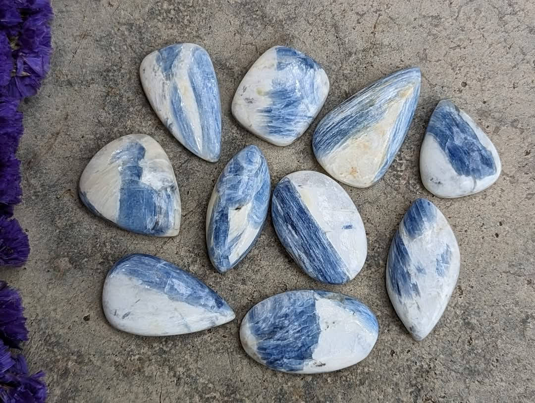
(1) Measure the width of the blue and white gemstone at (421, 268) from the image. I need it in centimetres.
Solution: 1.8
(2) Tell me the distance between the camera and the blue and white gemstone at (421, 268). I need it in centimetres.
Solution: 20.3
